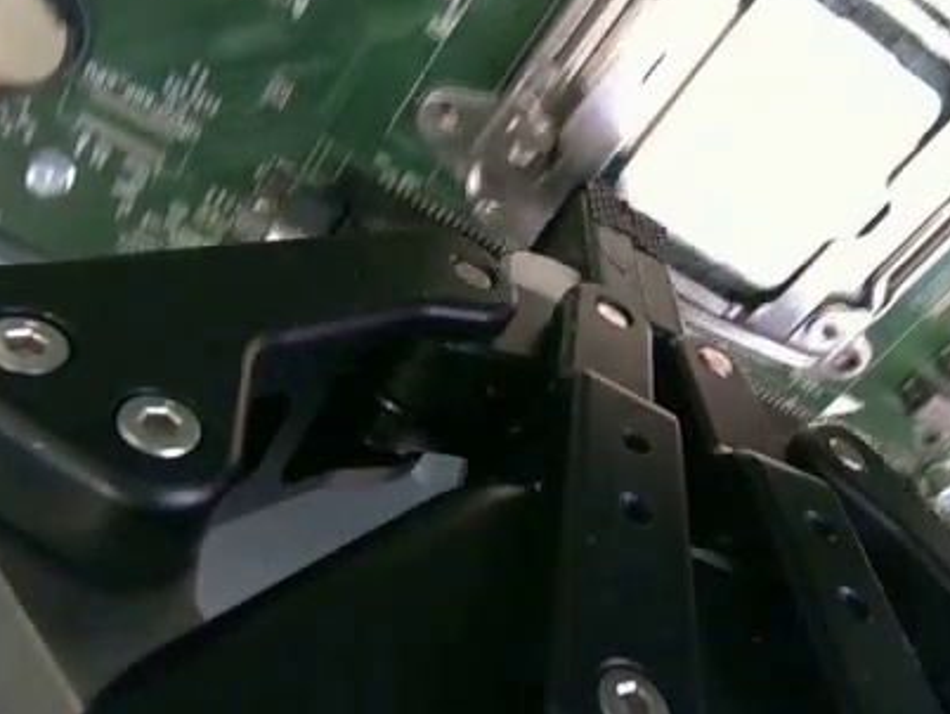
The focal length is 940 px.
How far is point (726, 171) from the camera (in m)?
0.159
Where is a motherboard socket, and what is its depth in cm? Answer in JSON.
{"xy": [568, 67], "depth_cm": 15.0}
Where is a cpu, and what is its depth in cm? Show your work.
Position in the image: (792, 126)
Endpoints: (697, 252), (870, 36)
Apparent span = √((870 − 697)² + (252 − 36)²) = 277 px
Actual span ≈ 4.6 cm
Depth = focal length × actual span / apparent span = 940 × 4.6 / 277 = 15.6 cm
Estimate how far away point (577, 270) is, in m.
0.144
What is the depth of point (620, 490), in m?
0.087
